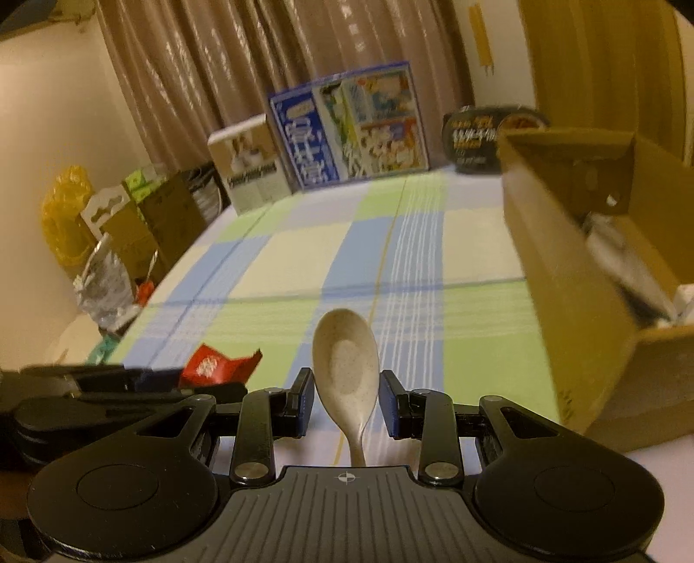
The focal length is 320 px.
Q1. the beige speckled plastic spoon at pixel [346, 373] further from lens than the surface at [289, 172]
Reply YES or NO.
A1. NO.

Q2. whether the surface at [160, 105] is farther from the viewer than the surface at [430, 37]
Reply YES or NO.
A2. YES.

Q3. Judge whether the surface at [548, 227] lies more than 30cm away from the camera. Reply YES or NO.
A3. NO.

